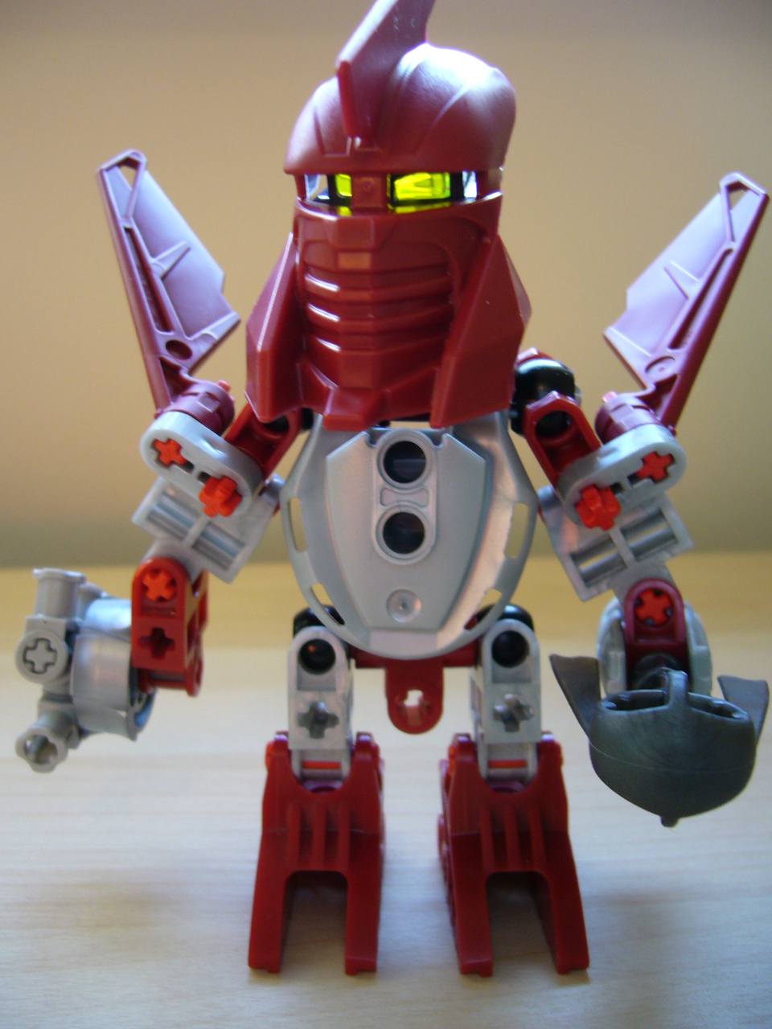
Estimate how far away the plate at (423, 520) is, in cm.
12.4
